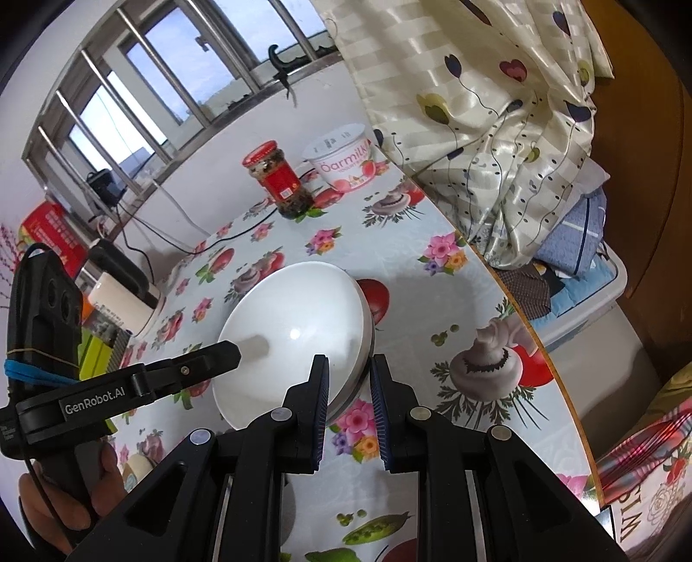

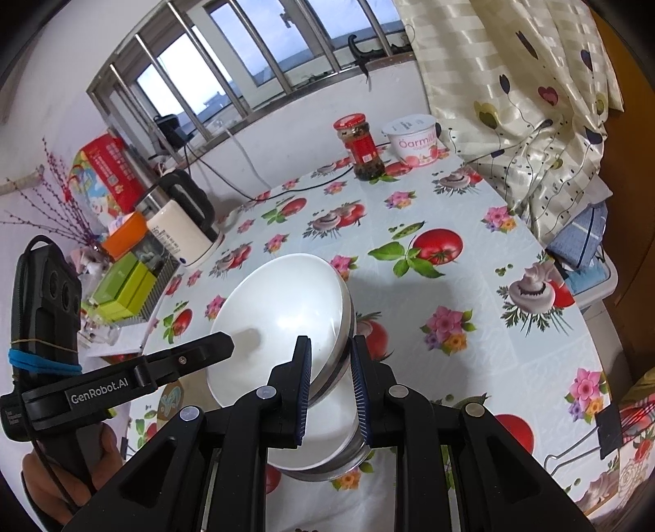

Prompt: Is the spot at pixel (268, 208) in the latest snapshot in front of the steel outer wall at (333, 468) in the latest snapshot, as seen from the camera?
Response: No

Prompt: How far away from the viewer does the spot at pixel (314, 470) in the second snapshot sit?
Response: Looks like 16.7 cm.

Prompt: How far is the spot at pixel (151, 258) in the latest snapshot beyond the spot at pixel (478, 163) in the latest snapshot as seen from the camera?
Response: Roughly 21.8 cm.

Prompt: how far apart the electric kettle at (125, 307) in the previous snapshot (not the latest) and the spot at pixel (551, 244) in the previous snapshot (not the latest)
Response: Best guess: 92.4 cm.

